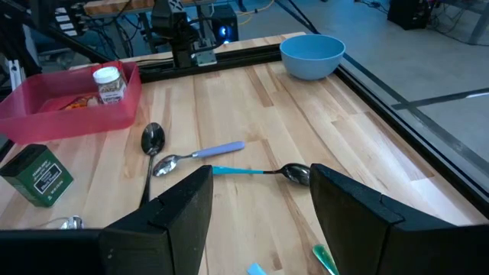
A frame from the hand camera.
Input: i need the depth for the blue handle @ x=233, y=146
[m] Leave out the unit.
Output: 0.438
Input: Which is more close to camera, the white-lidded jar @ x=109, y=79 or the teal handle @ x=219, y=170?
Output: teal handle
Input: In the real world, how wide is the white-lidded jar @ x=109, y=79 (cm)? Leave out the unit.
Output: 4.9
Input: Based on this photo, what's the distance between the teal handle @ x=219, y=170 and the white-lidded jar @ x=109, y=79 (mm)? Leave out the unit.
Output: 277
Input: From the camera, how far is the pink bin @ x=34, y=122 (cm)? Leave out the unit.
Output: 46.5
